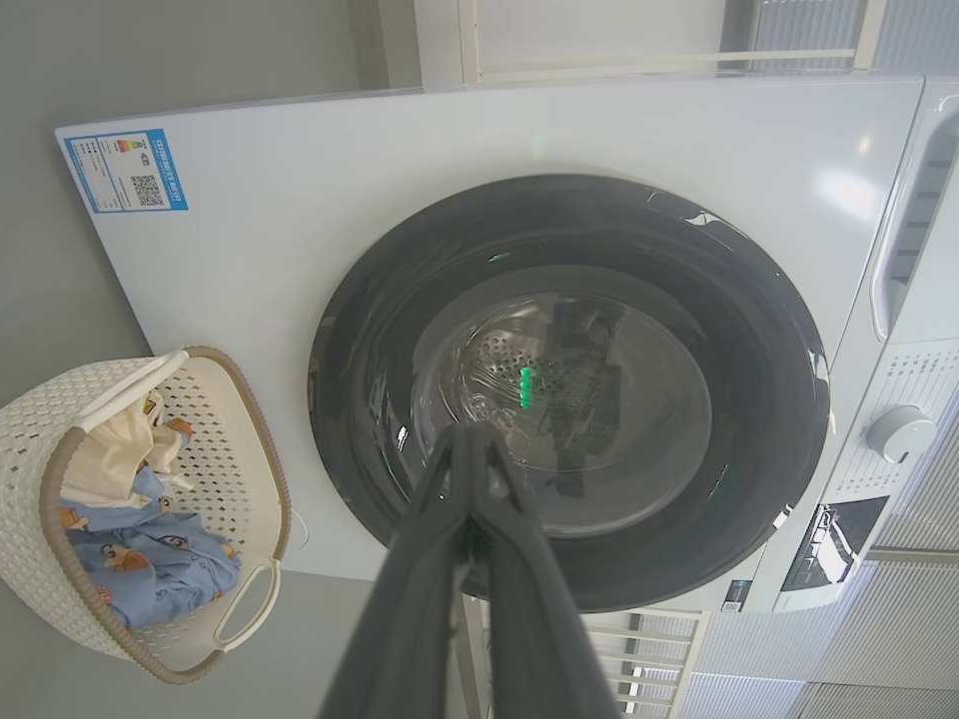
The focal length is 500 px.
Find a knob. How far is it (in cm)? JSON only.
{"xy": [901, 434], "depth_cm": 42.3}
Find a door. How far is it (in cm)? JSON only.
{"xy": [573, 229], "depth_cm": 36.5}
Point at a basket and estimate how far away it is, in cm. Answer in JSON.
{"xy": [3, 459], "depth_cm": 34.0}
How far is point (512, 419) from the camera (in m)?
0.540
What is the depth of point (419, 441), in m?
0.519
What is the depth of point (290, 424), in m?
0.546
